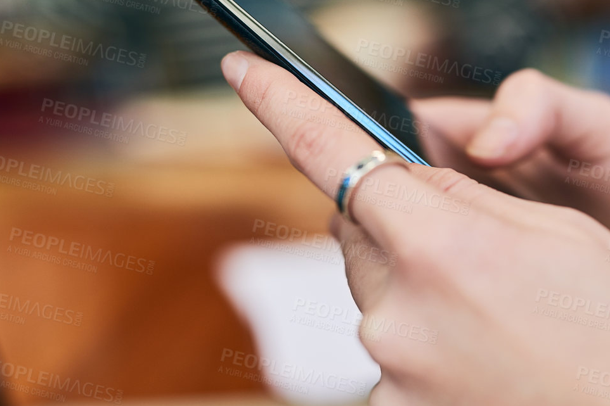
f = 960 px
Give me the direct distance from the smartphone at 297,46 to the silver ring at 357,177.
A) 5 cm
B) 9 cm
C) 3 cm
Answer: A
what depth is the silver ring at
A) 14 cm
B) 29 cm
C) 7 cm
Answer: B
Length of the straight line joining point 271,95 and point 525,361?
A) 16 cm
B) 34 cm
C) 11 cm
D) 23 cm
Answer: C
When you look at this picture and think about how far things are from the camera, which would you say is nearer, point 525,361 or the smartphone?
A) point 525,361
B) the smartphone
Answer: A
Please report the distance between the lens and point 504,224.
A) 27 cm
B) 12 cm
C) 18 cm
Answer: A
How far is point 602,279 from point 504,224?
A) 2 cm
B) 3 cm
Answer: B
I want to know how far point 271,95 is from the camera.
A) 93 cm
B) 30 cm
C) 44 cm
D) 64 cm
Answer: B
how far away is point 602,279 from the camera in this shot
A) 27 cm
B) 19 cm
Answer: A
